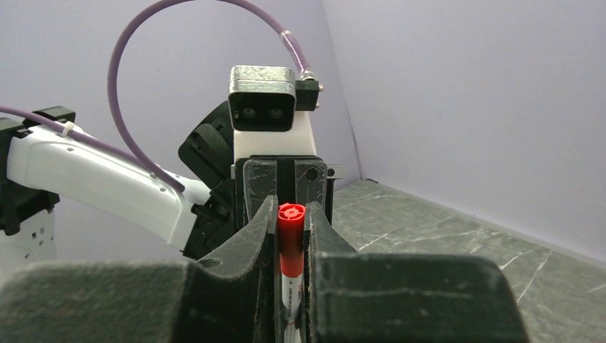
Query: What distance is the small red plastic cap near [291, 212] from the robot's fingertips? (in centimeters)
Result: 2.5 centimeters
